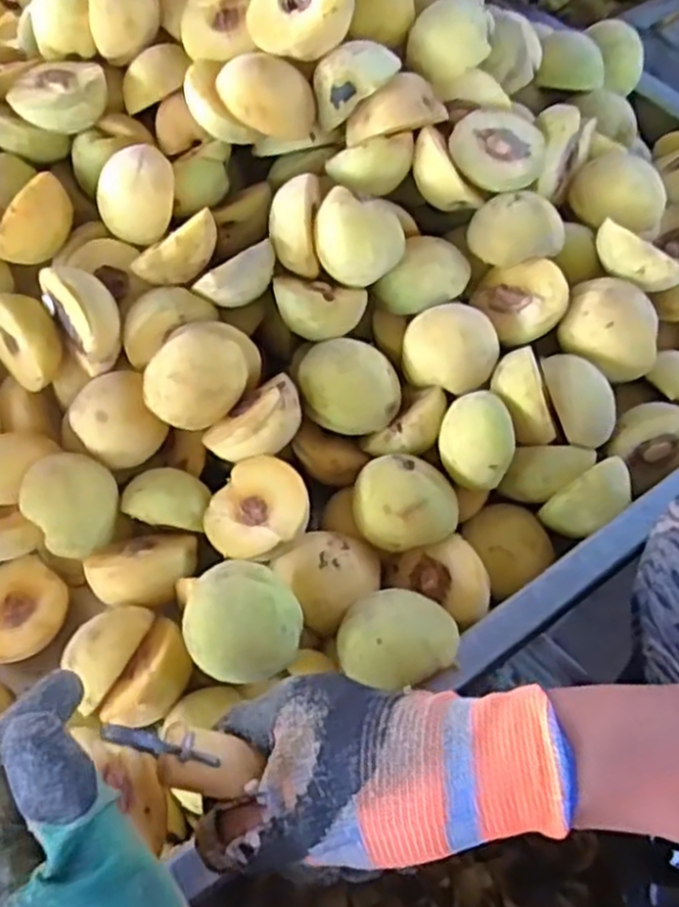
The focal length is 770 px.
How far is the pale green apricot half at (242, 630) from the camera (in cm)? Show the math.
Endpoints: (241, 560), (241, 684)
Real size ≈ 6.4 cm
Size in pixels = 684 − 560 = 124 px
Distance from the camera = focal length × real size ÷ size in pixels = 770 × 6.4 ÷ 124 = 39.7 cm
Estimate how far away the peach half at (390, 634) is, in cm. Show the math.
Endpoints: (336, 640), (460, 640)
Real size ≈ 6.4 cm
Size in pixels = 460 − 336 = 124 px
Distance from the camera = focal length × real size ÷ size in pixels = 770 × 6.4 ÷ 124 = 39.7 cm
